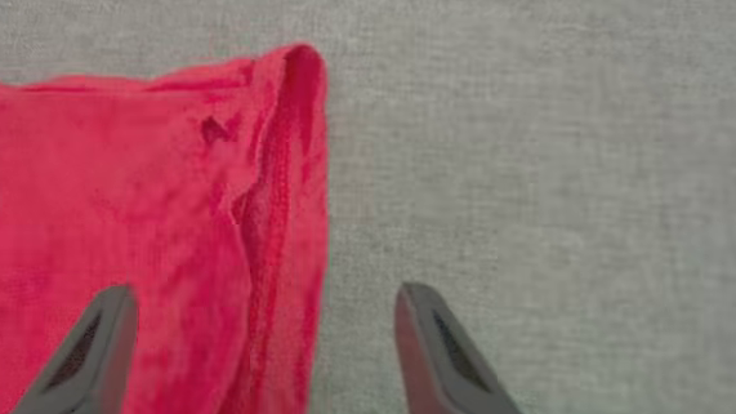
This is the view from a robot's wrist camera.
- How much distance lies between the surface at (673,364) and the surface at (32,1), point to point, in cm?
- Close to 22.1 cm.
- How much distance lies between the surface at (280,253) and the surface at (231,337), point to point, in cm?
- Close to 2.6 cm.
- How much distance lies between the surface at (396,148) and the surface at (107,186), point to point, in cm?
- Close to 8.3 cm.
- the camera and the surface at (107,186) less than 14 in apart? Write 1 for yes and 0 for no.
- 1
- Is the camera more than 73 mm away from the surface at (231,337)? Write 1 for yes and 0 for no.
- 1
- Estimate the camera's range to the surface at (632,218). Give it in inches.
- That's 7.2 in.
